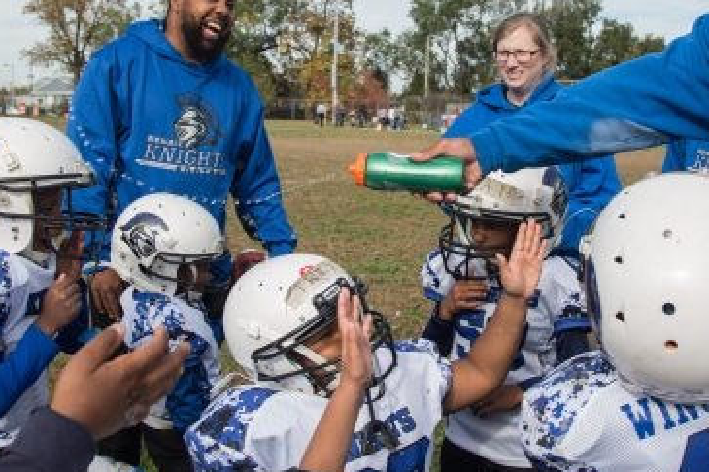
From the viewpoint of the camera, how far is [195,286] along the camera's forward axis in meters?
4.18

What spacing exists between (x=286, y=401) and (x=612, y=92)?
5.84 feet

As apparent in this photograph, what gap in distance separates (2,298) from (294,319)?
4.31 feet

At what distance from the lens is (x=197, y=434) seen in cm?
257

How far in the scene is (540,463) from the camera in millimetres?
2509

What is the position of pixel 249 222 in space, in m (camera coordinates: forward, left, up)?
(5.13, 0.67, 0.09)

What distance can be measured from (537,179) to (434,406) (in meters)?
1.50

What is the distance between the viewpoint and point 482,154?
3.18 metres

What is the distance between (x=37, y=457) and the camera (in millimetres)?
1535

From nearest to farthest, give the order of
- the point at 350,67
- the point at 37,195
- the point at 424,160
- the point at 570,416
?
the point at 570,416 < the point at 424,160 < the point at 37,195 < the point at 350,67

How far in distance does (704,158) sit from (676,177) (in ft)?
7.76

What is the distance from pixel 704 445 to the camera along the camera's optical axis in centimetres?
239

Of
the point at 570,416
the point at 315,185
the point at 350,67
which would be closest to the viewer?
the point at 570,416

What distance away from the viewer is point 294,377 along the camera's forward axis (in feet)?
9.20

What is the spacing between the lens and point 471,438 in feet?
13.2

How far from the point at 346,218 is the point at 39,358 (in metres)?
11.3

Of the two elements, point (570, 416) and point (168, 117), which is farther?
point (168, 117)

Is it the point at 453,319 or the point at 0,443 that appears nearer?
the point at 0,443

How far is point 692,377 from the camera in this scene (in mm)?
2252

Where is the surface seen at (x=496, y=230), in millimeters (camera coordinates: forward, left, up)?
(4014, -709, 32)

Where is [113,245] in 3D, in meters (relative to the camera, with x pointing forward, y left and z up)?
(4.09, 1.23, -0.05)

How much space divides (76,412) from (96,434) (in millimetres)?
64

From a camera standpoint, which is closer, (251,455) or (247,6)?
(251,455)
